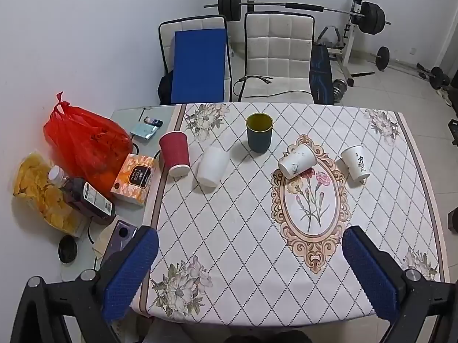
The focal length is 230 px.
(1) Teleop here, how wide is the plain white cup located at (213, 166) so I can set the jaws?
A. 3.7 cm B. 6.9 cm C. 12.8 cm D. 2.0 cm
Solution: B.
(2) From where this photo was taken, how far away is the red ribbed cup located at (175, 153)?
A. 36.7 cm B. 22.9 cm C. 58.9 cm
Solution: C.
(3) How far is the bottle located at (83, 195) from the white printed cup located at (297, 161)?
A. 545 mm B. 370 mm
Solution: A.
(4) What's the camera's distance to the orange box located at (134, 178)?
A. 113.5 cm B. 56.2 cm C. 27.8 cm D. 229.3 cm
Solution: B.
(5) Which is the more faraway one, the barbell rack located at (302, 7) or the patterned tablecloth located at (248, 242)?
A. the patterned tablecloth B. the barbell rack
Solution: B.
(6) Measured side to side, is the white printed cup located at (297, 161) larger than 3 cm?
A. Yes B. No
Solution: A.
